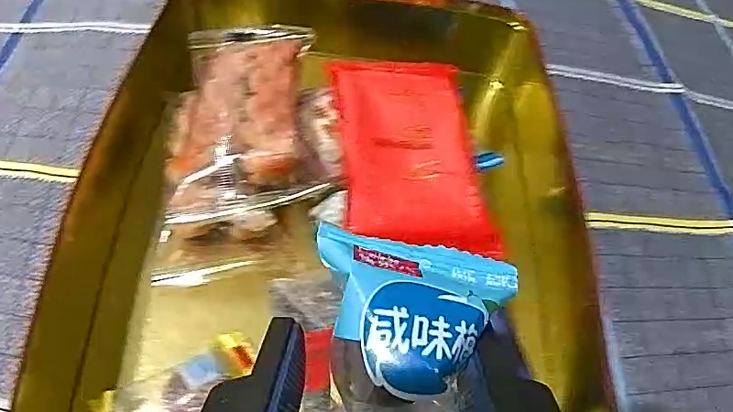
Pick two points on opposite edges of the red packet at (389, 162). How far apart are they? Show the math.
True size ≈ 5.2 cm
Endpoints: (342, 168), (473, 153)
Size in the image = √((473 - 342)² + (168 - 153)²) = 132 px
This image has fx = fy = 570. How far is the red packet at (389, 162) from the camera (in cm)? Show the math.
Depth = focal length × true size / size in the image = 570 × 5.2 / 132 = 22.5 cm
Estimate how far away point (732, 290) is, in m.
0.24
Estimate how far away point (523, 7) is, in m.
0.36
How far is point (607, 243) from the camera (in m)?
0.25
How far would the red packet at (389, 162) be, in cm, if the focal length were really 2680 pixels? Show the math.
Depth = focal length × true size / size in the image = 2680 × 5.2 / 132 = 105.6 cm
